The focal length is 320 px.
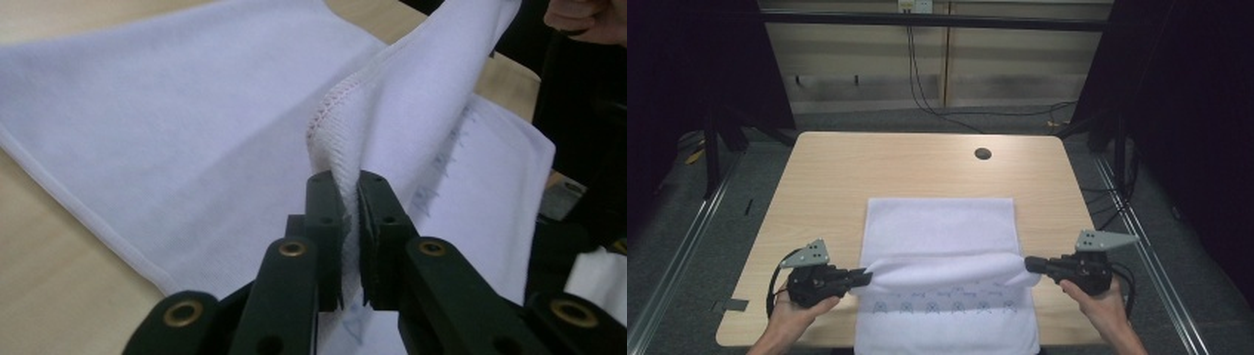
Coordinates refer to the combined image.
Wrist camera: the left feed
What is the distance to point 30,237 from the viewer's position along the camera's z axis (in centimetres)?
15.8

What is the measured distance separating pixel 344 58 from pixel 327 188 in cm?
28.6

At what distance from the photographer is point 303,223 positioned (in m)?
0.081

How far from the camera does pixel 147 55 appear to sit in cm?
26.8

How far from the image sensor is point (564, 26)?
34.0 cm

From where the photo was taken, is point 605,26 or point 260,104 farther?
point 605,26

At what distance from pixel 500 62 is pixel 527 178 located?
25.6 cm

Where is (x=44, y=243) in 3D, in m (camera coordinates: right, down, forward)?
(-0.134, 0.032, 0.158)

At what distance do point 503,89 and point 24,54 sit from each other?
0.496 m

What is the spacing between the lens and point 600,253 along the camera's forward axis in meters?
0.319

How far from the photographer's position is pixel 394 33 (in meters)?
0.447

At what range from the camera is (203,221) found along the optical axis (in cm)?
18.7

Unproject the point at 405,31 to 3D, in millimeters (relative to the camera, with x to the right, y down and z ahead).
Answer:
(133, -211, 461)

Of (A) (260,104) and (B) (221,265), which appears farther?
(A) (260,104)

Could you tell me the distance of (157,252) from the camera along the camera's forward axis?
0.555 ft

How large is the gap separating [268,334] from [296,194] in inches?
6.63

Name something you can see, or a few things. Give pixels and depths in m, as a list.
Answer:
- stitched hem (333,125): 0.124 m

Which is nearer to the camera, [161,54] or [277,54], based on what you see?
[161,54]
